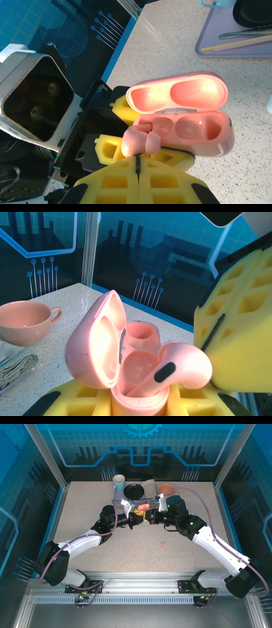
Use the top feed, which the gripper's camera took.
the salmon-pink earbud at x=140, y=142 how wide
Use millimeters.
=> 22
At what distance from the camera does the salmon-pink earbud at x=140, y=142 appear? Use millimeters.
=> 92
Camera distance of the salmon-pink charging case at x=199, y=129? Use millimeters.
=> 95
